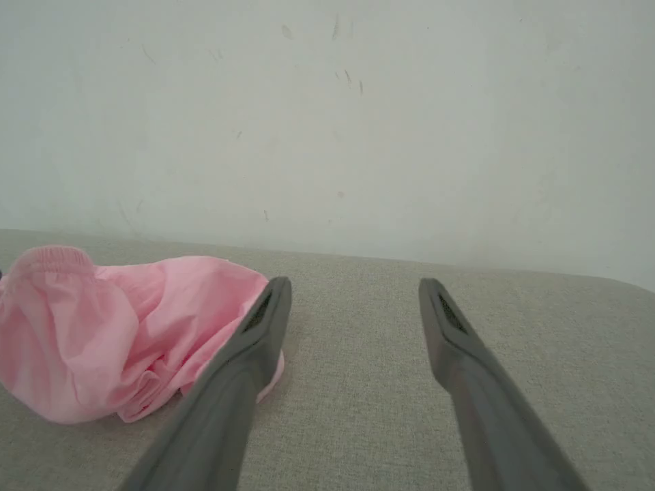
Give me the depth of the spot at pixel 550,31.
Answer:
14.4 inches.
For this image, determine the depth of the spot at pixel 614,462.
Answer:
7.3 inches.
What's the difference between how far the spot at pixel 136,187 is and how far the spot at pixel 86,57 is from the camera?
Answer:
3.7 inches.
